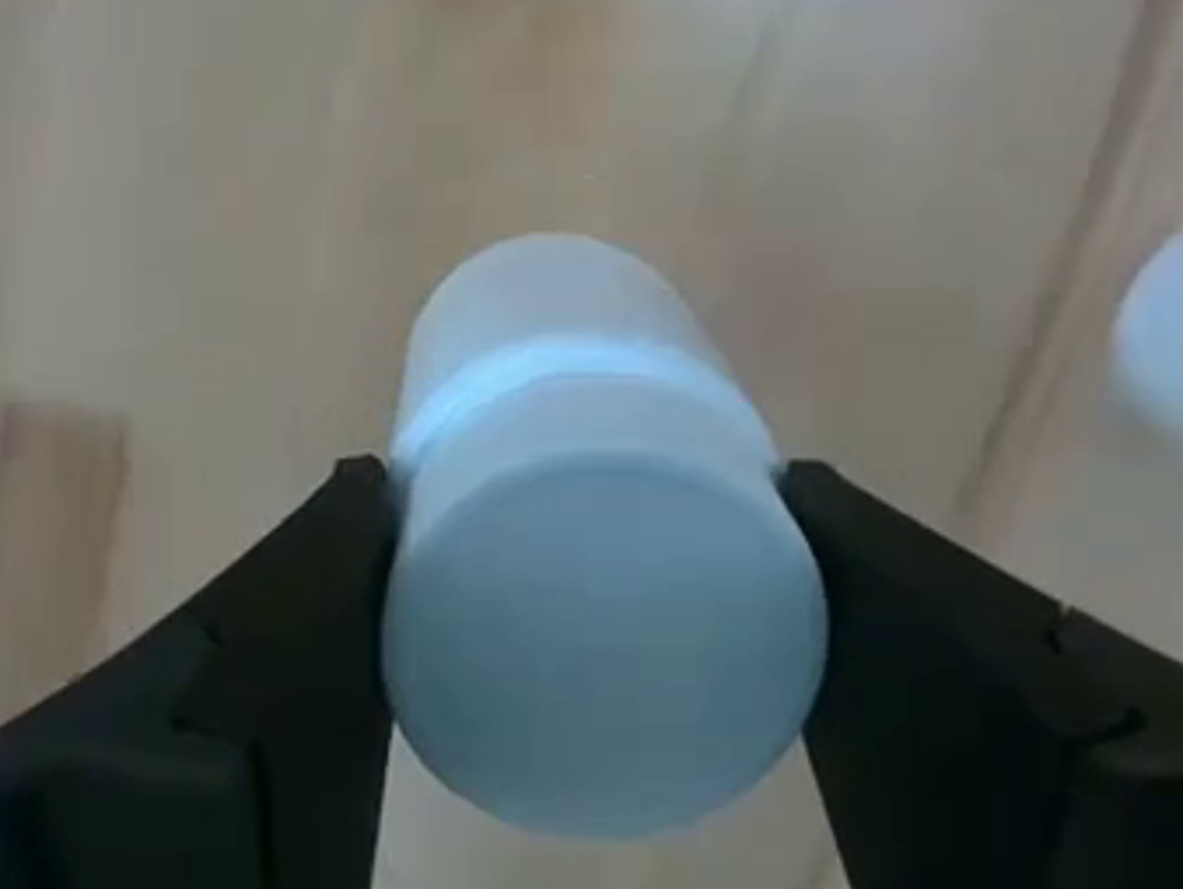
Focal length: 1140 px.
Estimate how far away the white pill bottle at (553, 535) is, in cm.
9.0
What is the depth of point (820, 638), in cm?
8.8
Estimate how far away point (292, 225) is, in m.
0.185
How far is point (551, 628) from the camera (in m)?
0.089
